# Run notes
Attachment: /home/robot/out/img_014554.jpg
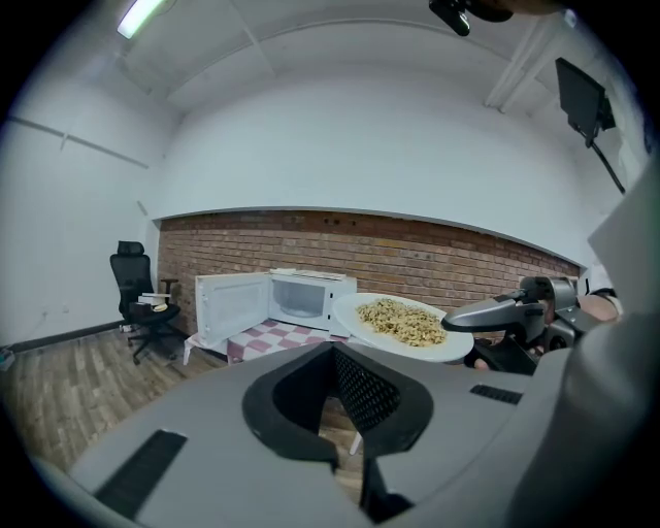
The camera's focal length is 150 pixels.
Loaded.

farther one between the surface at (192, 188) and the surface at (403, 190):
The surface at (192, 188).
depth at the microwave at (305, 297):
38.6 inches.
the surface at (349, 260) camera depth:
41.8 inches.
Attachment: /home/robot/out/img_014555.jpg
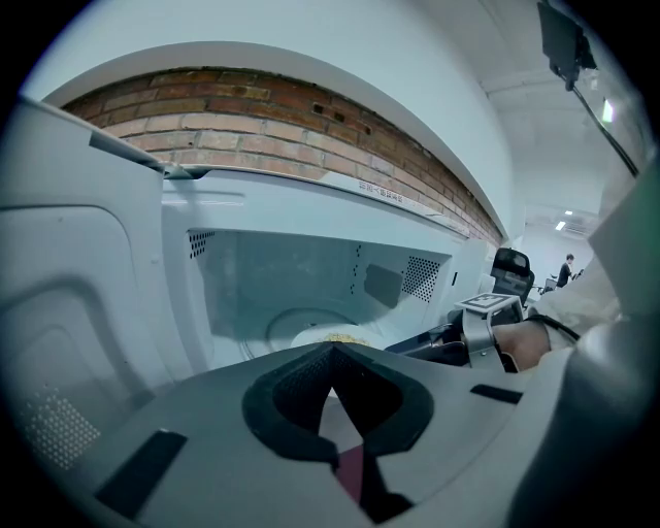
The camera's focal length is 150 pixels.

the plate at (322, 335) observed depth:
10.5 inches.
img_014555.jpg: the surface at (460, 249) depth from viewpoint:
7.7 inches.
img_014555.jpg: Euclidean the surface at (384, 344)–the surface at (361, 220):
9.4 inches.
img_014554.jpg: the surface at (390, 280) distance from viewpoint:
40.0 inches.
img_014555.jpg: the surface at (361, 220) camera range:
4.3 inches.
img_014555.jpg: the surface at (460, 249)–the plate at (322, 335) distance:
10.6 inches.
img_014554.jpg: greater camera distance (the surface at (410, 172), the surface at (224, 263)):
The surface at (224, 263).
